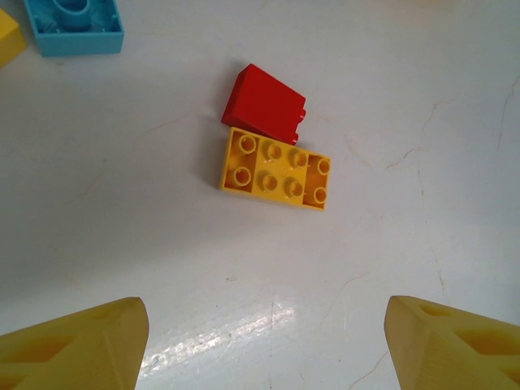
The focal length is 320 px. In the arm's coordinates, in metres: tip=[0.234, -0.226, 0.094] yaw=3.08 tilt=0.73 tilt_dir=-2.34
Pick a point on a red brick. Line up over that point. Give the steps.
Red brick: pixel (264, 103)
Spot straight below the gripper: (186, 275)
Error right in the picture: about 0.036 m
Error up in the picture: about 0.089 m
Picture right, in the arm's axes = (cos(yaw), sin(yaw)) = (cos(3.08), sin(3.08)) = (-0.998, 0.062)
Picture up, in the arm's axes = (-sin(yaw), cos(yaw)) = (-0.062, -0.998)
Move = error right * picture right + error up * picture up = 0.036 * (-0.998, 0.062) + 0.089 * (-0.062, -0.998) = (-0.041, -0.087) m
Goal = tip + move = (0.234, -0.226) + (-0.041, -0.087) = (0.193, -0.313) m
Length of the move = sqrt((-0.041)^2 + (-0.087)^2) = 0.096 m
Lined up already (within 0.02 m)? 0.096 >= 0.02, so no
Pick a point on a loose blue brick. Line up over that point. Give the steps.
Loose blue brick: pixel (75, 23)
Spot straight below the gripper: (186, 275)
Error right in the picture: about -0.053 m
Error up in the picture: about 0.105 m
Picture right, in the arm's axes = (cos(yaw), sin(yaw)) = (cos(3.08), sin(3.08)) = (-0.998, 0.062)
Picture up, in the arm's axes = (-sin(yaw), cos(yaw)) = (-0.062, -0.998)
Move = error right * picture right + error up * picture up = -0.053 * (-0.998, 0.062) + 0.105 * (-0.062, -0.998) = (0.046, -0.108) m
Goal = tip + move = (0.234, -0.226) + (0.046, -0.108) = (0.280, -0.334) m
Length of the move = sqrt(0.046^2 + (-0.108)^2) = 0.117 m
Lined up already (within 0.02 m)? 0.117 >= 0.02, so no
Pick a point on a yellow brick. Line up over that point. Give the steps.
Yellow brick: pixel (275, 169)
Spot straight below the gripper: (186, 275)
Error right in the picture: about 0.040 m
Error up in the picture: about 0.054 m
Picture right, in the arm's axes = (cos(yaw), sin(yaw)) = (cos(3.08), sin(3.08)) = (-0.998, 0.062)
Picture up, in the arm's axes = (-sin(yaw), cos(yaw)) = (-0.062, -0.998)
Move = error right * picture right + error up * picture up = 0.040 * (-0.998, 0.062) + 0.054 * (-0.062, -0.998) = (-0.043, -0.051) m
Goal = tip + move = (0.234, -0.226) + (-0.043, -0.051) = (0.191, -0.277) m
Length of the move = sqrt((-0.043)^2 + (-0.051)^2) = 0.067 m
Lined up already (within 0.02 m)? 0.067 >= 0.02, so no
